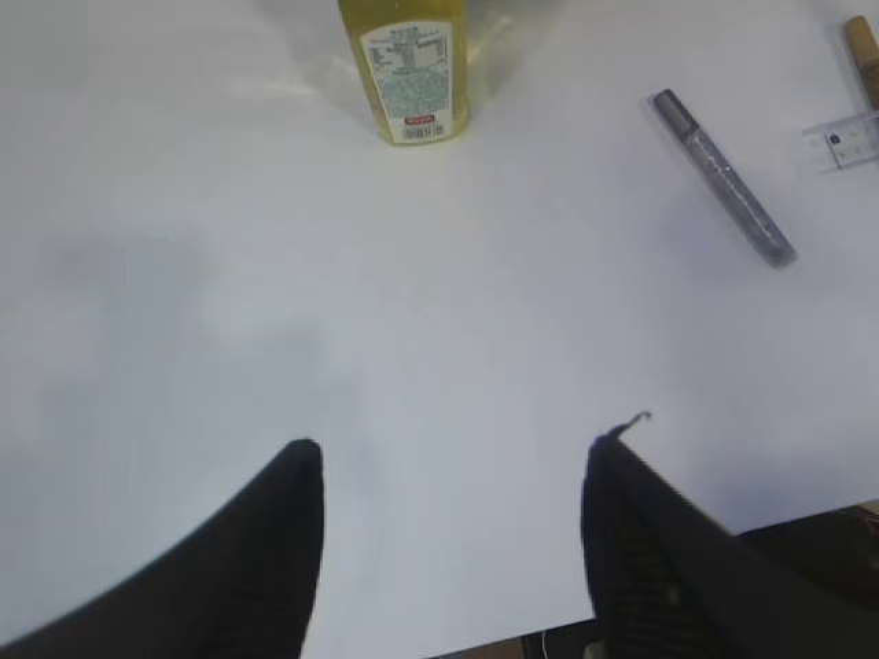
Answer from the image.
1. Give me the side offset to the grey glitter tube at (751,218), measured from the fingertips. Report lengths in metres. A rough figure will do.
0.18 to the right
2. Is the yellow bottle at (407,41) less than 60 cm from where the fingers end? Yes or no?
yes
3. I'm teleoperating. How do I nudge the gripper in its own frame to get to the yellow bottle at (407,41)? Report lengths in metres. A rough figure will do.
0.02 to the left, then 0.07 up, then 0.24 forward
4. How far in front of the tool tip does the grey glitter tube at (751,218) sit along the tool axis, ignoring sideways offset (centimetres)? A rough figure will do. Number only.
29
